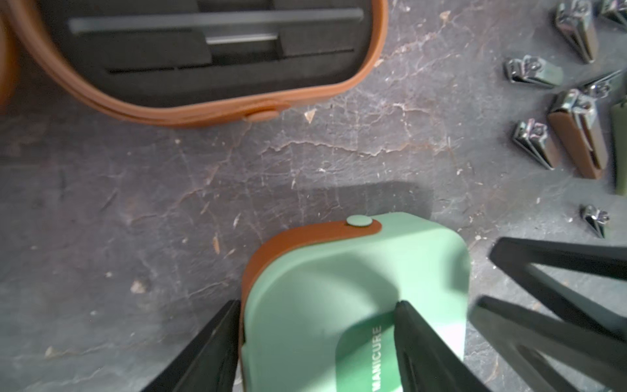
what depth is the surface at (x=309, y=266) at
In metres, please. about 0.079m
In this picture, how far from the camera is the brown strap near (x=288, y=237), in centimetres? about 9.3cm
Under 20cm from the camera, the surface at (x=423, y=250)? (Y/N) Y
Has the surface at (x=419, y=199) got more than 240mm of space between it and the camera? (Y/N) N
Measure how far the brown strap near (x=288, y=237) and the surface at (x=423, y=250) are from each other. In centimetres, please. about 5.8cm
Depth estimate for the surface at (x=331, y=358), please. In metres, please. about 0.087m
